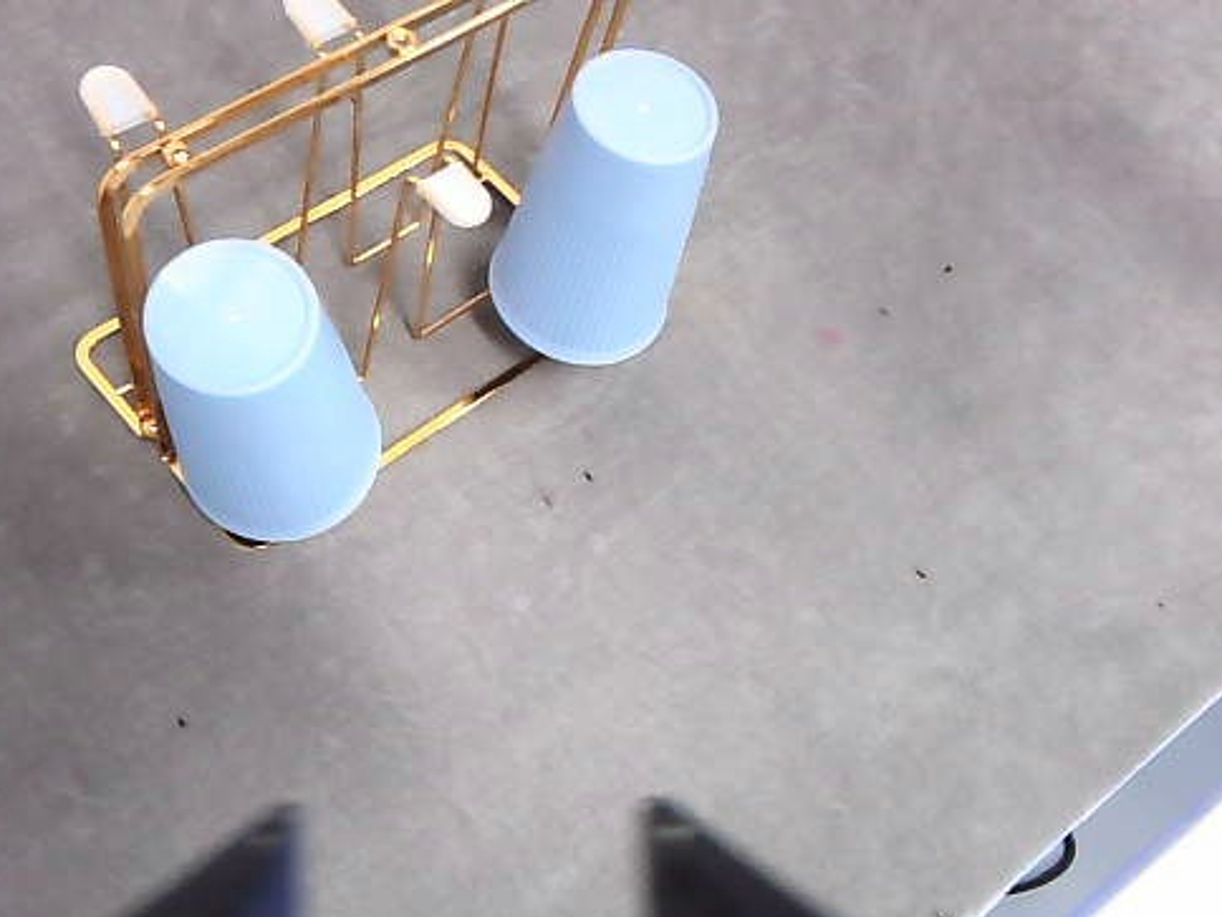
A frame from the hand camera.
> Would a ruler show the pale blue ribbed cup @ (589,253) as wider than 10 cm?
no
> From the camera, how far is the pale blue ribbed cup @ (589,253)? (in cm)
I'd say 46.0 cm.
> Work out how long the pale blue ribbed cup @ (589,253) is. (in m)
Best guess, 0.126 m.
